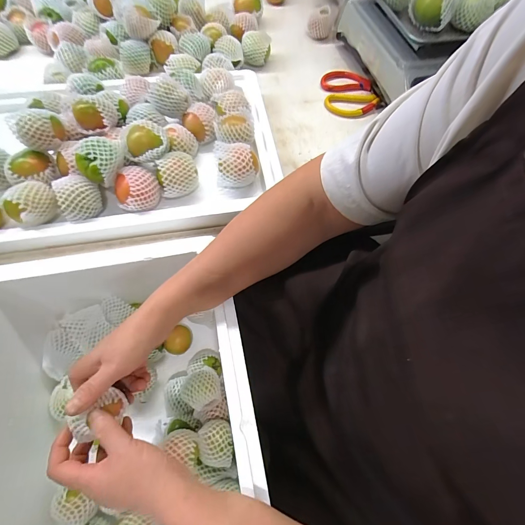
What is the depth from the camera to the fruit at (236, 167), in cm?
45.7
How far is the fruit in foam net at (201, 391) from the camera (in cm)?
44.9
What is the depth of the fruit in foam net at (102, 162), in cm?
40.9
